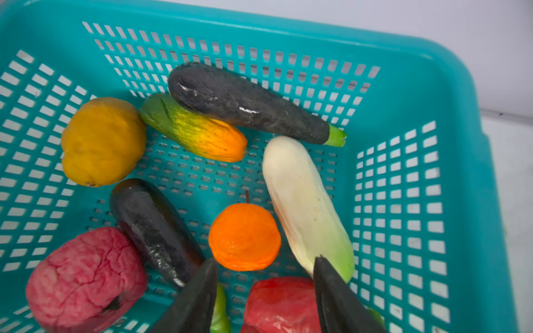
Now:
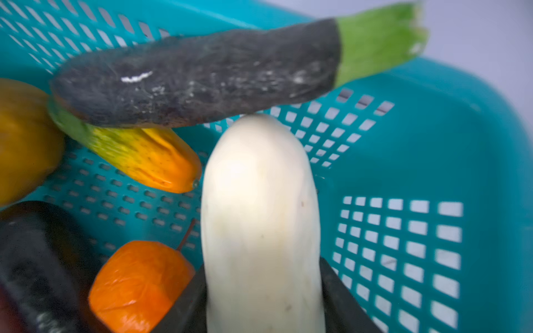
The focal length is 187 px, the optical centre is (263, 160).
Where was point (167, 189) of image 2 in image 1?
[227, 156]
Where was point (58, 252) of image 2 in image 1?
[159, 206]
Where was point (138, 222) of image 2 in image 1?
[201, 192]
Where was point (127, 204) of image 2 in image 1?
[191, 179]
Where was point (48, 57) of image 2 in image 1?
[135, 79]
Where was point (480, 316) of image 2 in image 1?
[452, 178]
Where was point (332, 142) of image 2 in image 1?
[342, 108]
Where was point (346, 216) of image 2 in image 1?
[361, 166]
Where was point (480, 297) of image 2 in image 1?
[451, 168]
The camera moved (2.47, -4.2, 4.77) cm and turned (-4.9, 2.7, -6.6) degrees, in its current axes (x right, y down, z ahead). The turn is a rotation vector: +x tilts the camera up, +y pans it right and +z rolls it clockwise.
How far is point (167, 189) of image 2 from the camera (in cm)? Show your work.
Same point in image 1: (227, 156)
Lens distortion: small
With the camera's turn undone = (227, 156) rotated by (4.9, -2.7, 6.6) degrees = (219, 135)
Shift in y = 135 - 189 = -54 px
Pixels from centre = 135 - 160 = -25 px
Depth = (focal length × move down - pixels from centre × move ahead) / shift = (187 × (-4.2) - (-25) × 4.77) / (-54) = (-785.4 - (-119.25)) / (-54) = -666.15 / (-54) = 12.3 cm
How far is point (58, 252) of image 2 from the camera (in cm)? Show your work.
Same point in image 1: (159, 206)
Lens distortion: small
With the camera's turn undone = (159, 206) rotated by (4.9, -2.7, 6.6) degrees = (145, 178)
Shift in x = 145 - 58 = 87 px
Pixels from centre = 145 - 263 = -118 px
Depth = (focal length × move right - pixels from centre × move ahead) / shift = (187 × 2.47 - (-118) × 4.77) / 87 = (461.89 - (-562.86)) / 87 = 1024.75 / 87 = 11.8 cm
